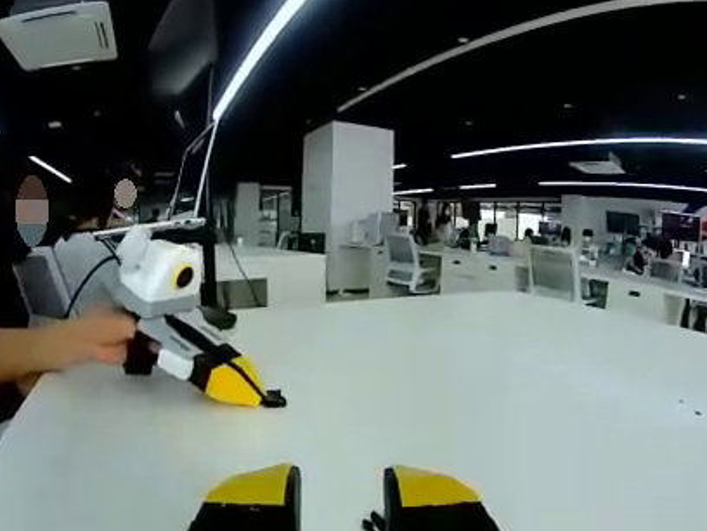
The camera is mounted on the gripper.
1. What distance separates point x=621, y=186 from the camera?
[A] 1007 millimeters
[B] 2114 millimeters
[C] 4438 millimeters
[C] 4438 millimeters
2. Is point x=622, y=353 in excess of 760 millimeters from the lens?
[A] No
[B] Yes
[A] No
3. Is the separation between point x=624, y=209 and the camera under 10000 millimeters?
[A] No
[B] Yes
[B] Yes
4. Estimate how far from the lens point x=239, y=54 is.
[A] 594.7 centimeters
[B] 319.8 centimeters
[B] 319.8 centimeters
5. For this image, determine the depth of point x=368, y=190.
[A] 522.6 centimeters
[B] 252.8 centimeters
[A] 522.6 centimeters
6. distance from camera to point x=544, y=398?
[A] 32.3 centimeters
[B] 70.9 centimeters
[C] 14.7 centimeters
[A] 32.3 centimeters
